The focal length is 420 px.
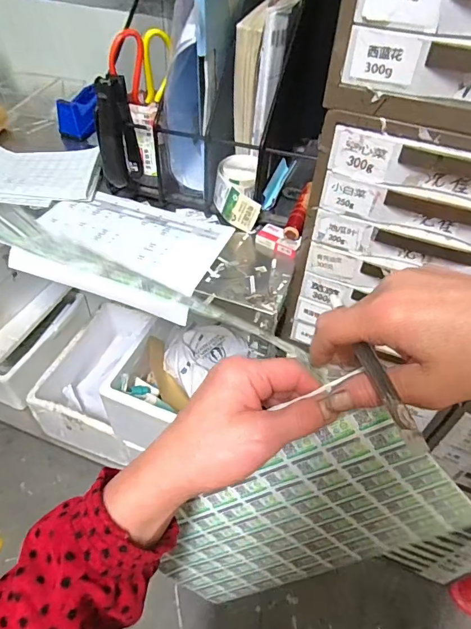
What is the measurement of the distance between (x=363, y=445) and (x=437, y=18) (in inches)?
14.32

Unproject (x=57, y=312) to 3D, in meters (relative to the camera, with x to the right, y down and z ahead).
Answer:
(-0.584, -0.006, 1.381)

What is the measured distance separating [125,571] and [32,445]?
1.259 m

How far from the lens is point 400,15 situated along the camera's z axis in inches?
14.60

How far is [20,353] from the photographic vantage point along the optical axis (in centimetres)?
129.8

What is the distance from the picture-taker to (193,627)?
108.6 cm

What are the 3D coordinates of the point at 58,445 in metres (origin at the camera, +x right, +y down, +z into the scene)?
(-0.539, 0.399, 1.283)

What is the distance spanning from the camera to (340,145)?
0.469 metres

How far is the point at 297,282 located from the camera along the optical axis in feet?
2.091

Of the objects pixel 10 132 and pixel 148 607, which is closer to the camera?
pixel 10 132

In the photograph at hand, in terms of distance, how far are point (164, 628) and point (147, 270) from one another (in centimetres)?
99.1

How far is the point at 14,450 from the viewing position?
132.4cm

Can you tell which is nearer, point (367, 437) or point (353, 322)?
point (353, 322)

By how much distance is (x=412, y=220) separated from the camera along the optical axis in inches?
19.81

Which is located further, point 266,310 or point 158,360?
point 158,360

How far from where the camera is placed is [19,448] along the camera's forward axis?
132.9cm

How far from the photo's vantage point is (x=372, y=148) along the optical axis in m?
0.456

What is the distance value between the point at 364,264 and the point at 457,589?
1.093 meters

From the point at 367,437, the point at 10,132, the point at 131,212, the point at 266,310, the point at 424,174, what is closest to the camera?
the point at 367,437

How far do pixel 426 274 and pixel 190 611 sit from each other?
119.8 cm

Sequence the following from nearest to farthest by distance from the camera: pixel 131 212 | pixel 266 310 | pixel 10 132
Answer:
1. pixel 266 310
2. pixel 131 212
3. pixel 10 132

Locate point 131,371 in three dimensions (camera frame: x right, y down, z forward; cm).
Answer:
(-25.2, 13.9, 102.4)

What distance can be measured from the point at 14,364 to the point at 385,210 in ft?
3.838
